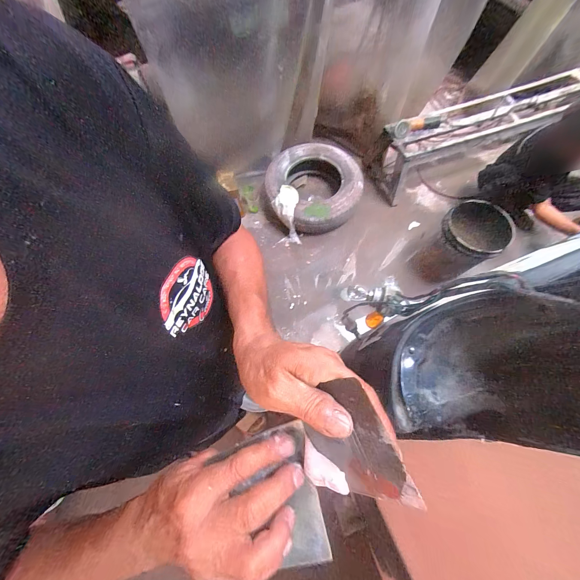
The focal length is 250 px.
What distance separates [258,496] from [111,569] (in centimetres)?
16.8

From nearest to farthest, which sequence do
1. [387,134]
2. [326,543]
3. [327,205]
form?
[326,543] < [327,205] < [387,134]

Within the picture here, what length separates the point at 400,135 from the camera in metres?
1.614

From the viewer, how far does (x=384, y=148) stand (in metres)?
1.797

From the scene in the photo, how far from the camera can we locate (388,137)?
1.706 metres

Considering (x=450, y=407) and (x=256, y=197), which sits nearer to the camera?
(x=450, y=407)

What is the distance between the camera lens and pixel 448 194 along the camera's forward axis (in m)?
1.794

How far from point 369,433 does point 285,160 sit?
180.3 cm

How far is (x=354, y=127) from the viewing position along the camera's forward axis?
1830 mm

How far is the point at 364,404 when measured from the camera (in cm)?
18.0

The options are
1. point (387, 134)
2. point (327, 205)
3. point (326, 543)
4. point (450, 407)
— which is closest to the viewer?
point (326, 543)

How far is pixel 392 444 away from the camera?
0.171 m

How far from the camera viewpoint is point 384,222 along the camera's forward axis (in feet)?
5.712

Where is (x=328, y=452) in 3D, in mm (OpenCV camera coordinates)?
(32, 134, 210)

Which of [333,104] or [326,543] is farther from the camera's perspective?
[333,104]

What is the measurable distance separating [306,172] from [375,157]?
1.767 ft

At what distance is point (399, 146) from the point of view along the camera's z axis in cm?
160.9

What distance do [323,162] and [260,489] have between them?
1852mm

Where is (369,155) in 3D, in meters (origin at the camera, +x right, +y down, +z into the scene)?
(0.592, -1.009, 1.900)

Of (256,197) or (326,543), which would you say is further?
(256,197)

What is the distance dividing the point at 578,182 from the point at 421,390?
1.959 m

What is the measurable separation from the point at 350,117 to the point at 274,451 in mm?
2131

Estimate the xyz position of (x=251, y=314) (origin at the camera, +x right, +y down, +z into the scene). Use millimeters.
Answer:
(-42, 26, 274)
